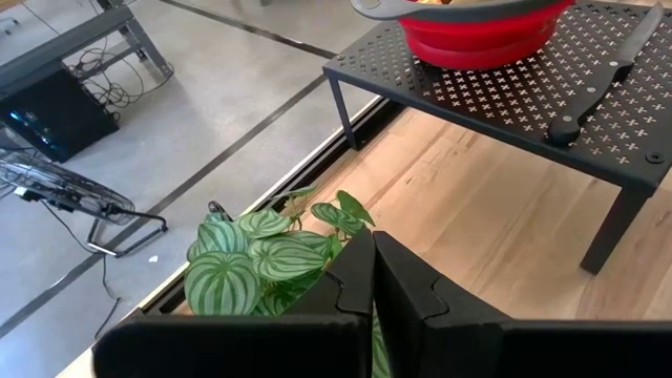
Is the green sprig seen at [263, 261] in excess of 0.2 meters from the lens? Yep
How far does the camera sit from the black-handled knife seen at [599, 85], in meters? ~0.261 meters
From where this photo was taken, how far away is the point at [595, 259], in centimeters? ~29.8 centimeters
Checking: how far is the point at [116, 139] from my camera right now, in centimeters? ~236.5 centimeters
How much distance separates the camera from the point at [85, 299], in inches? ~60.6 inches
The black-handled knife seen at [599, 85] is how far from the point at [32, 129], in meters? ~2.900 meters
